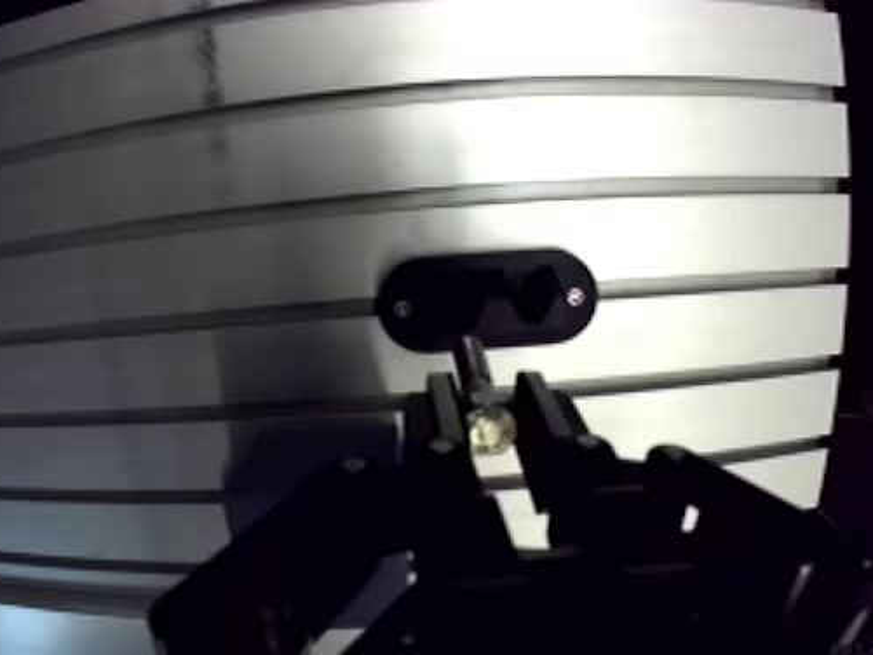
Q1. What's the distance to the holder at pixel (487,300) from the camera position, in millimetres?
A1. about 302 mm

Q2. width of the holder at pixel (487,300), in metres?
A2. about 0.045 m

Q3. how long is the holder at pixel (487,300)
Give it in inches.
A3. about 4.2 in

